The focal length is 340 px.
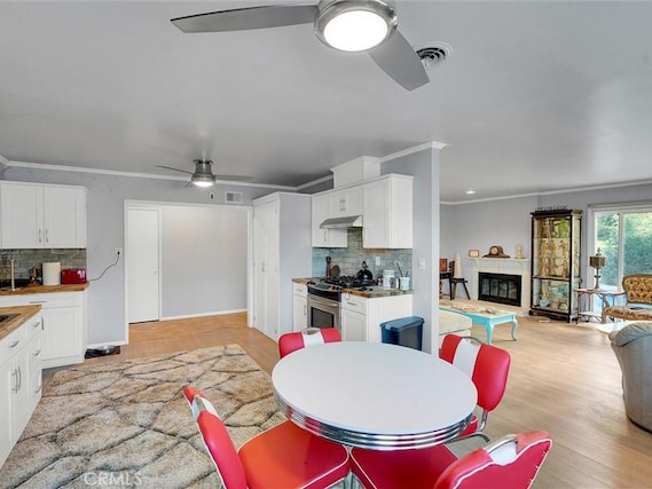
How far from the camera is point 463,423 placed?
4.40 ft

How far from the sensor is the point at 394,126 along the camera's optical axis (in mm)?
2990

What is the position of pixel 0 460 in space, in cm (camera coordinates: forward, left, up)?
(203, 196, -131)

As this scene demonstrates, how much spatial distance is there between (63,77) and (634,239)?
7.98m

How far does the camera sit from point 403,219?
3.63m

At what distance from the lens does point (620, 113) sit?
273cm

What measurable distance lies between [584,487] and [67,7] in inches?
146

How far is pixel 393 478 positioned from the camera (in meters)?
1.37

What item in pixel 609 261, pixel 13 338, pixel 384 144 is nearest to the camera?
pixel 13 338

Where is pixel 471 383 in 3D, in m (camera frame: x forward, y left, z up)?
(1.67, -0.71, -0.67)

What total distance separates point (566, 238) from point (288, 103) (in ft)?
20.4

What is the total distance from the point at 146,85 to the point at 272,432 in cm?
222

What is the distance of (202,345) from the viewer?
15.6ft

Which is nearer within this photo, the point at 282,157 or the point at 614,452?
the point at 614,452

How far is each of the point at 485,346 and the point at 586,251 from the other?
594 cm

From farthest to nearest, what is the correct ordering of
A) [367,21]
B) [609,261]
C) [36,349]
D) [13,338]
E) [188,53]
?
[609,261], [36,349], [13,338], [188,53], [367,21]

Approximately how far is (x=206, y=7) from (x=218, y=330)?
16.2 feet

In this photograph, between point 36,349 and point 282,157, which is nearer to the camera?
point 36,349

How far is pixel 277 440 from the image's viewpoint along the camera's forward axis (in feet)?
5.29

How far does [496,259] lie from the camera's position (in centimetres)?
768

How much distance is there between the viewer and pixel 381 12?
3.65 ft

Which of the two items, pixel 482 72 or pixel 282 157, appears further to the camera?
pixel 282 157

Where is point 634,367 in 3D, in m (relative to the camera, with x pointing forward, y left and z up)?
(2.82, -2.51, -1.00)
